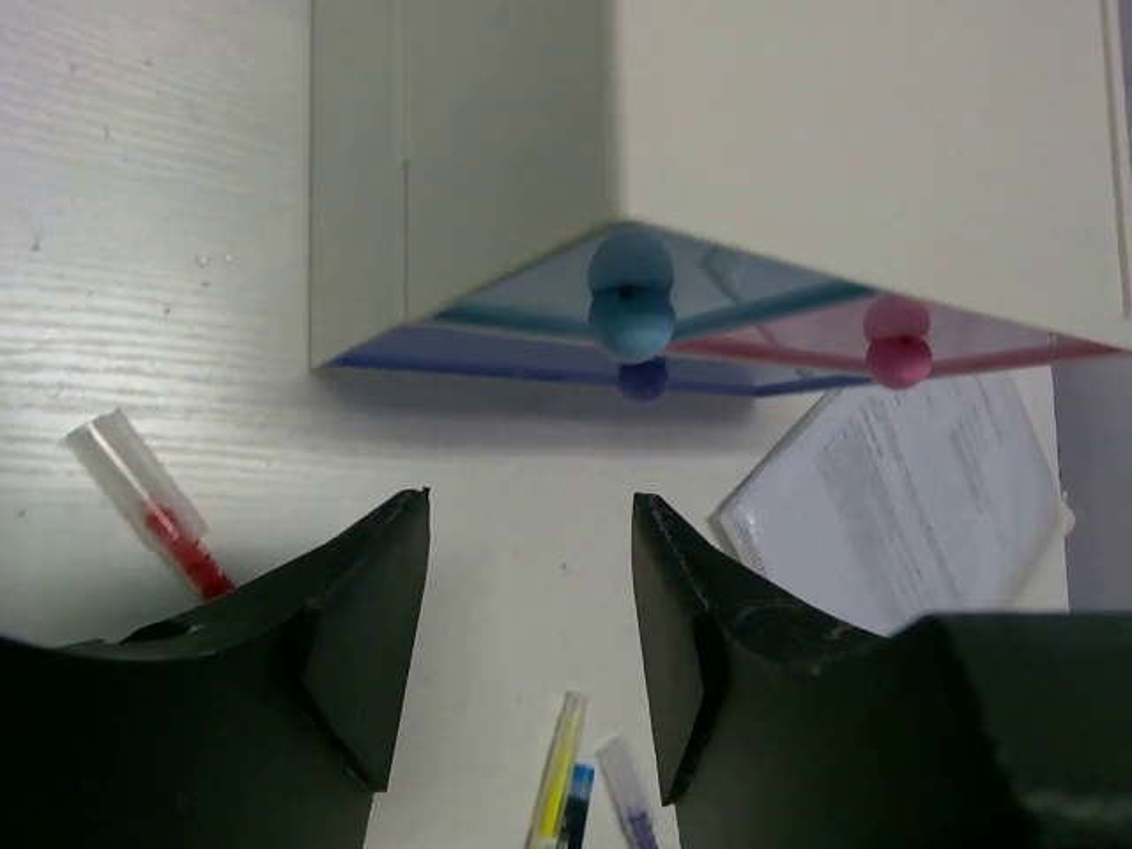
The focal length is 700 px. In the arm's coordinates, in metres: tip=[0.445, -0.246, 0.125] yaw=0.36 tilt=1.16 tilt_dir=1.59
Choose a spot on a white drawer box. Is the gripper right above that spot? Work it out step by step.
White drawer box: at (849, 160)
Where the gripper would land: (348, 520)
Offset right in the picture: about 0.039 m
Offset up in the picture: about 0.069 m
Picture right, in the arm's axes = (cos(yaw), sin(yaw)) = (cos(0.36), sin(0.36)) = (0.936, 0.352)
Picture up, in the arm's axes = (-sin(yaw), cos(yaw)) = (-0.352, 0.936)
Move = offset right * picture right + offset up * picture up = 0.039 * (0.936, 0.352) + 0.069 * (-0.352, 0.936) = (0.012, 0.078) m
Goal = tip + move = (0.445, -0.246) + (0.012, 0.078) = (0.457, -0.168) m
Distance to move = sqrt(0.012^2 + 0.078^2) = 0.079 m
Lined up (within 0.02 m)? 0.079 >= 0.02, so no
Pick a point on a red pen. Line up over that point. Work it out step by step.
Red pen: at (156, 517)
Where the gripper would land: (348, 520)
Offset right in the picture: about -0.058 m
Offset up in the picture: about 0.000 m
Picture right, in the arm's axes = (cos(yaw), sin(yaw)) = (cos(0.36), sin(0.36)) = (0.936, 0.352)
Picture up, in the arm's axes = (-sin(yaw), cos(yaw)) = (-0.352, 0.936)
Move = offset right * picture right + offset up * picture up = -0.058 * (0.936, 0.352) + 0.000 * (-0.352, 0.936) = (-0.054, -0.020) m
Goal = tip + move = (0.445, -0.246) + (-0.054, -0.020) = (0.391, -0.266) m
Distance to move = sqrt((-0.054)^2 + (-0.020)^2) = 0.058 m
Already lined up (within 0.02 m)? 0.058 >= 0.02, so no
